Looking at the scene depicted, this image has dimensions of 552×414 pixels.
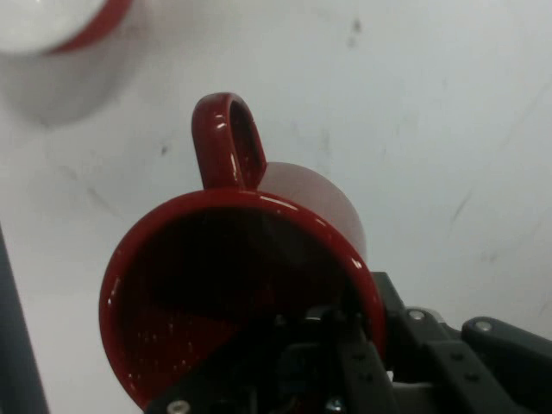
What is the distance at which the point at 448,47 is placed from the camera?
354 millimetres

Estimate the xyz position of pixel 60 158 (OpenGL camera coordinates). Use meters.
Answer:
(-0.173, 0.039, -0.423)

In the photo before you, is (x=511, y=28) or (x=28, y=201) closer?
(x=511, y=28)

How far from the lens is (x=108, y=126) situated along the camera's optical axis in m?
0.413

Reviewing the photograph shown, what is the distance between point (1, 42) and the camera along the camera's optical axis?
14.78 inches

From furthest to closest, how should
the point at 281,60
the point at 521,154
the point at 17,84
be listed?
the point at 17,84, the point at 281,60, the point at 521,154

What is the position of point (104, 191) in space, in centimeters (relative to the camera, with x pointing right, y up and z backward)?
(-13.5, 1.1, -41.2)

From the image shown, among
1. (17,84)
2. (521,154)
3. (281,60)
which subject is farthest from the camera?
(17,84)

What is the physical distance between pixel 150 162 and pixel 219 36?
109 millimetres

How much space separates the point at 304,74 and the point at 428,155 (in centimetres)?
10.5

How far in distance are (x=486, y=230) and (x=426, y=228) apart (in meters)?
0.037

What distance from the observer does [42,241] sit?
0.424 metres

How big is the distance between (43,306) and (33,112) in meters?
0.158

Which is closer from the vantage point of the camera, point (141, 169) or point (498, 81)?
point (498, 81)

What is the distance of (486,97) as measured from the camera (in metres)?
0.347

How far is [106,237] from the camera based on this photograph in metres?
0.410

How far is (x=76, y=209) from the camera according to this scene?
0.417 meters

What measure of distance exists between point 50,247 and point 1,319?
0.073 meters

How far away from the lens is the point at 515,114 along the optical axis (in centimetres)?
34.2

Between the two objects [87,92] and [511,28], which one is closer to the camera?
[511,28]

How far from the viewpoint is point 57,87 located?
42.6 centimetres

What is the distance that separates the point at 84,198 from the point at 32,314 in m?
0.103

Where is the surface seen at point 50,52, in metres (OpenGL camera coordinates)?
(-0.154, 0.106, -0.360)
